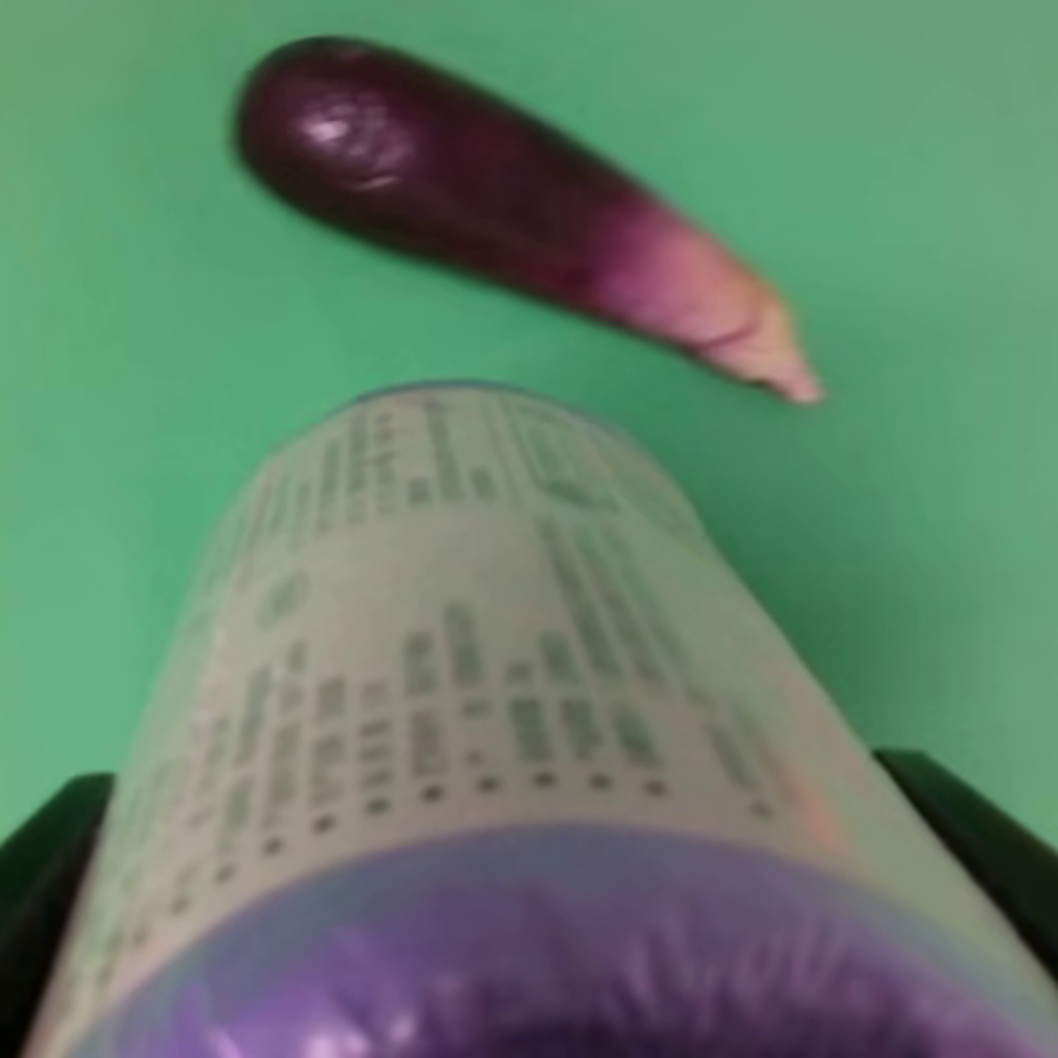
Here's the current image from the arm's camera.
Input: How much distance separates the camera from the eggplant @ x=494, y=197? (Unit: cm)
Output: 31.9
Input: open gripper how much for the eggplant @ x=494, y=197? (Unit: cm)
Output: 3.9
